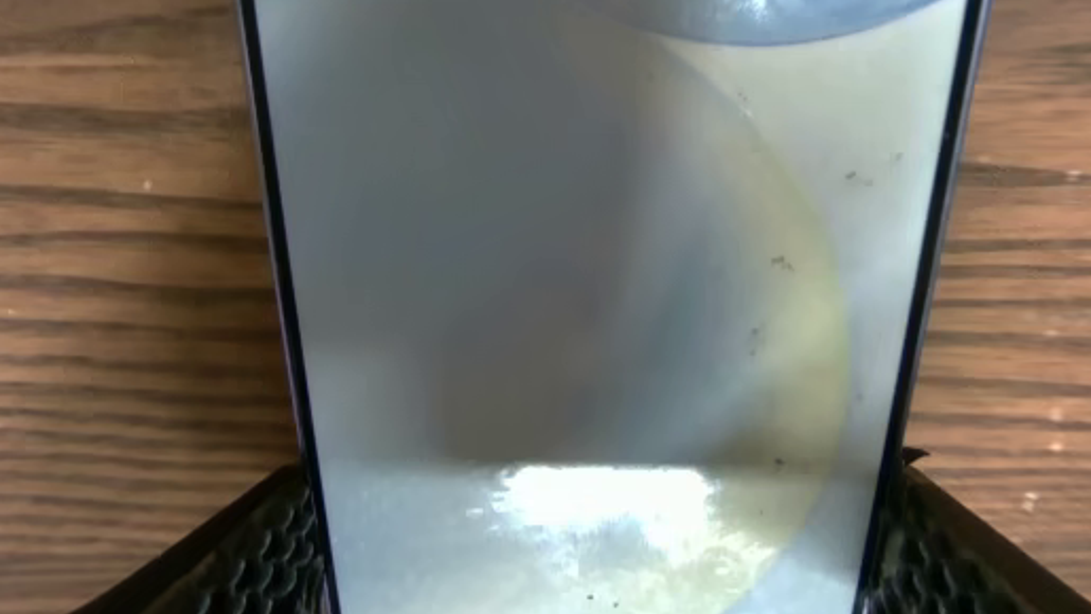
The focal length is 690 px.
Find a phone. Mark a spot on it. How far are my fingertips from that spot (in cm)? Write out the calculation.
Where the fingertips would meet: pixel (562, 507), depth ≈ 9.5 cm
Phone: pixel (613, 83), depth ≈ 7.4 cm
Forward = object depth - fingertip depth = 7.4 - 9.5 = -2.1 cm
Right of the fingertips ≈ 0.6 cm
Down from the fingertips ≈ -5.3 cm
Distance = sqrt(forward^2 + right^2 + down^2) = sqrt((-2.1)^2 + 0.6^2 + (-5.3)^2) = 5.7 cm
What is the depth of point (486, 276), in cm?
8.1
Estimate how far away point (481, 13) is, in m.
0.07
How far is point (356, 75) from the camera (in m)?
0.07
